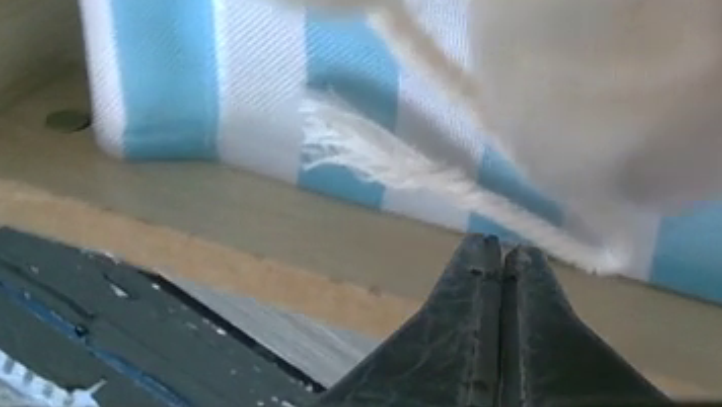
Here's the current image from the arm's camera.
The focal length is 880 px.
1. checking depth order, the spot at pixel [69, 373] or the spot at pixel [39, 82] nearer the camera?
The spot at pixel [39, 82]
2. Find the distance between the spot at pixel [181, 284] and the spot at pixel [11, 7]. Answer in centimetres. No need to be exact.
About 19 centimeters
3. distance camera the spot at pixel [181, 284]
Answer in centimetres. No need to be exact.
About 39 centimeters
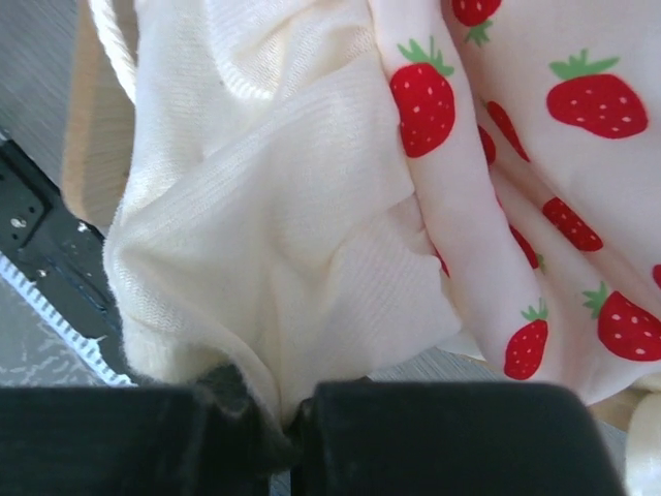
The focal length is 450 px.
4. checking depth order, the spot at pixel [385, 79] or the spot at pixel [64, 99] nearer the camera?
The spot at pixel [385, 79]
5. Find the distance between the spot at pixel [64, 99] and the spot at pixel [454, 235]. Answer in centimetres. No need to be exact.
About 37 centimeters
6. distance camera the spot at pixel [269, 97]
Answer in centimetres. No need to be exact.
About 8 centimeters
